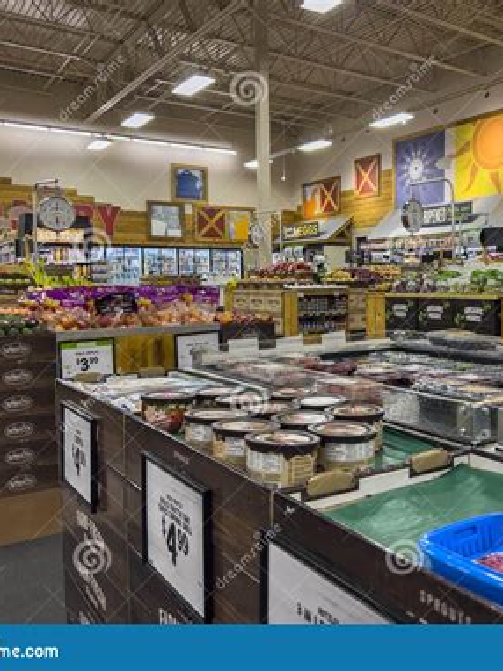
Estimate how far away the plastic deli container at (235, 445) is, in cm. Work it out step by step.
Endpoints: (212, 428), (275, 428)
Actual size ≈ 14.4 cm
Size in pixels = 275 - 212 = 63 px
Focal length ≈ 640 px
Distance from the camera = focal length * actual size / size in pixels = 640 * 14.4 / 63 = 146.3 cm
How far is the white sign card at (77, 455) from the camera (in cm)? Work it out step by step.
Endpoints: (79, 408), (81, 499)
Actual size ≈ 32.7 cm
Size in pixels = sqrt((81 - 79)^2 + (499 - 408)^2) = 91 px
Distance from the camera = focal length * actual size / size in pixels = 640 * 32.7 / 91 = 230.0 cm
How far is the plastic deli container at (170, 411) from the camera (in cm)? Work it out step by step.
Endpoints: (141, 400), (194, 400)
Actual size ≈ 15.2 cm
Size in pixels = 194 - 141 = 53 px
Distance from the camera = focal length * actual size / size in pixels = 640 * 15.2 / 53 = 183.5 cm
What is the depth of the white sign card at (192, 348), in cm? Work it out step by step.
Endpoints: (175, 350), (219, 350)
Actual size ≈ 32.2 cm
Size in pixels = 219 - 175 = 44 px
Distance from the camera = focal length * actual size / size in pixels = 640 * 32.2 / 44 = 468.4 cm
